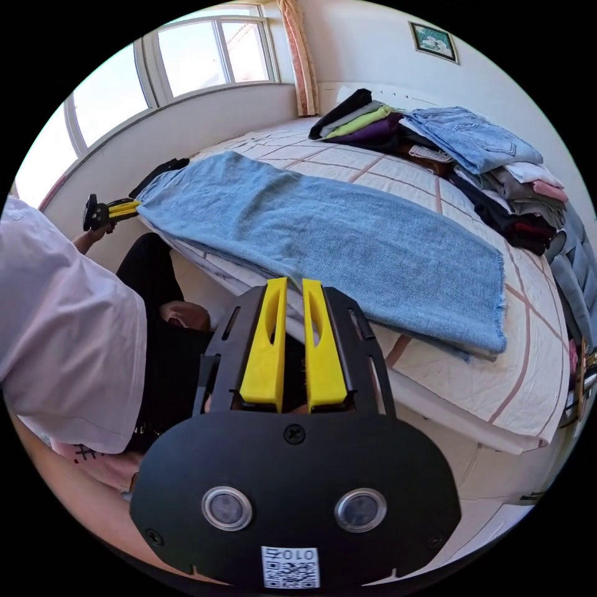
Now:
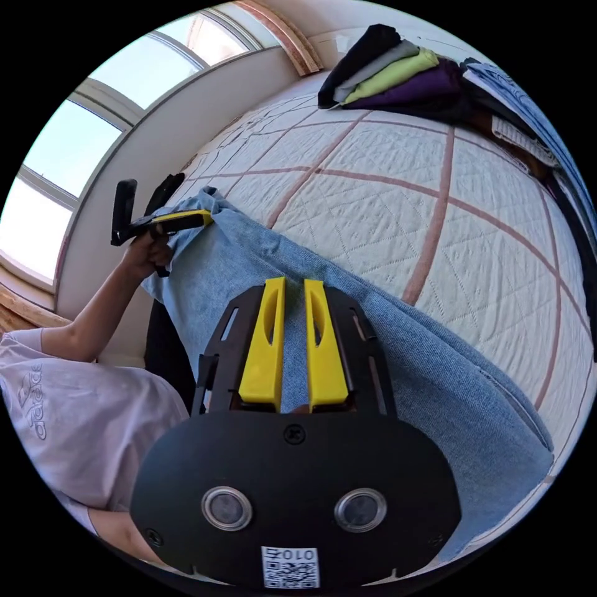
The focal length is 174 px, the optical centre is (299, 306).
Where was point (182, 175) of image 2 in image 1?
[187, 160]
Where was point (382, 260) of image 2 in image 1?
[330, 180]
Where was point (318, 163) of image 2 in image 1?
[303, 158]
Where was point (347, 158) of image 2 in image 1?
[319, 158]
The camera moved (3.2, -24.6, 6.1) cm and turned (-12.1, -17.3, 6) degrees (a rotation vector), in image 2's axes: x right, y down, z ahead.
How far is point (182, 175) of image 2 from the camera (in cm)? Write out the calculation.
In image 1: (187, 160)
Lens distortion: too large to triangulate
Depth by eye ≈ 50.5 cm
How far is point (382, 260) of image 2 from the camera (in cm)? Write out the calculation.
In image 1: (330, 180)
Lens distortion: too large to triangulate
Depth by eye ≈ 12.3 cm
